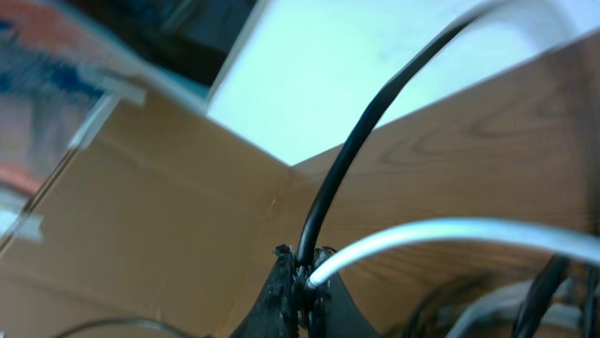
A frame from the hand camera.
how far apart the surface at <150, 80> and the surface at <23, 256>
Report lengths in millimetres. About 579 mm apart.
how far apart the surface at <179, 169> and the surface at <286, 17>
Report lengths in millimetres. About 590 mm apart.
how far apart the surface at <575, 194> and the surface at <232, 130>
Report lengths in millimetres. About 909 mm apart.
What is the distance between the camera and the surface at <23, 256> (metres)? Its depth is about 0.727 m.
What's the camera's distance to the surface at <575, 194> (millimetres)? Around 311 mm.
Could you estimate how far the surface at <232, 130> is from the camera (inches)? 41.2 in or so.
